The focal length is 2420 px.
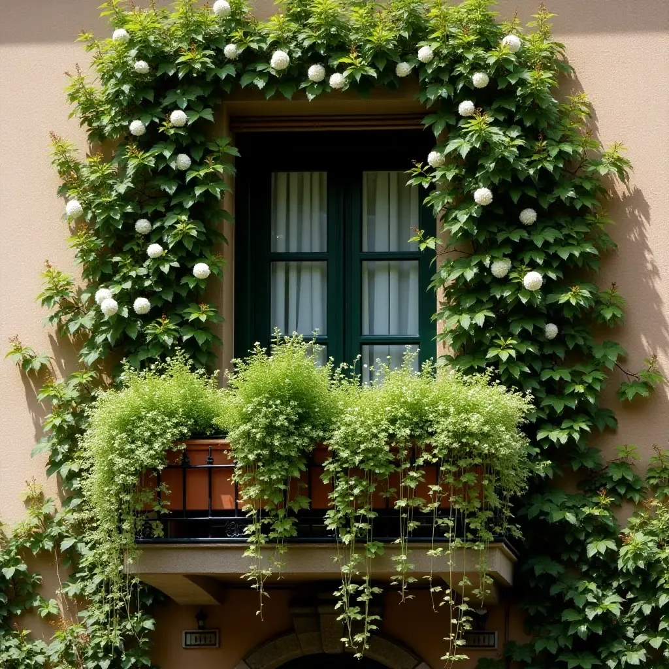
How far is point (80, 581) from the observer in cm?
1485

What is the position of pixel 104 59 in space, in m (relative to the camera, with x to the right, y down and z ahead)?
(-1.50, -1.79, 15.79)

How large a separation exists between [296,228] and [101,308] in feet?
6.26

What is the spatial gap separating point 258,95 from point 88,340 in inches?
78.8

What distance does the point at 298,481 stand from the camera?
1304 centimetres

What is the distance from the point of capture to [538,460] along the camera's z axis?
1463 centimetres

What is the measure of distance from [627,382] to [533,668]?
2010 mm

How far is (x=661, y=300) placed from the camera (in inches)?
604

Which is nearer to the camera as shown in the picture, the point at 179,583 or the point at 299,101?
the point at 179,583

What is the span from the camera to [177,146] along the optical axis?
15788 millimetres

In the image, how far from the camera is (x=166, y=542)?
511 inches

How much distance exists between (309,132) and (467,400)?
13.6 ft

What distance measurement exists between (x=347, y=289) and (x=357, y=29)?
1.79 meters

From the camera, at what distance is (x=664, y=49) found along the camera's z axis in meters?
15.8

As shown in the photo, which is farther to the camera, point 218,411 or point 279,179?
point 279,179

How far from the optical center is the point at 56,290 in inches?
613

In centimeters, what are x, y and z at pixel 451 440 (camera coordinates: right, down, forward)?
(61, 55, 1268)

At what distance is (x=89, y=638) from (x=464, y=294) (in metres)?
3.15

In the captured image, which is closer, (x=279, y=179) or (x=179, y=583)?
(x=179, y=583)

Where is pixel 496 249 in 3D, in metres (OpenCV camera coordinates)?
(1.02, -0.53, 15.17)

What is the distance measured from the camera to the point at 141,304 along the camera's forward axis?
1511cm
